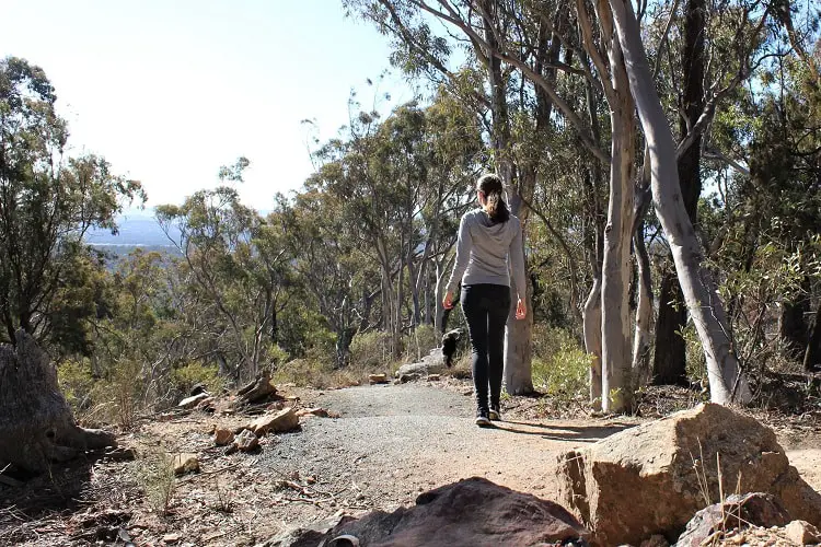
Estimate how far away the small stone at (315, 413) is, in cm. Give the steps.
Edge pixels: (296, 411), (329, 412)
Physical span ≈ 26.8 cm
Span in the image = √((329 − 296)² + (412 − 411)²) = 33 px
Focal length ≈ 770 px
Distance from the camera = focal length × physical span ÷ span in the image = 770 × 26.8 ÷ 33 = 625.3 cm
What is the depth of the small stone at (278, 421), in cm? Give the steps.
Edge pixels: (252, 429), (299, 418)
Physical span ≈ 33.2 cm
Span in the image = √((299 − 252)² + (429 − 418)²) = 48 px
Distance from the camera = focal length × physical span ÷ span in the image = 770 × 33.2 ÷ 48 = 532.6 cm
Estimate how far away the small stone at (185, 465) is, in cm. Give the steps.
Edge pixels: (172, 464), (199, 464)
Physical span ≈ 16.2 cm
Span in the image = 199 − 172 = 27 px
Distance from the camera = focal length × physical span ÷ span in the image = 770 × 16.2 ÷ 27 = 462.0 cm
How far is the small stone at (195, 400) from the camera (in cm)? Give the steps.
Edge pixels: (177, 407), (208, 393)
Physical span ≈ 33.5 cm
Span in the image = √((208 − 177)² + (407 − 393)²) = 34 px
Distance from the camera = focal length × physical span ÷ span in the image = 770 × 33.5 ÷ 34 = 758.7 cm
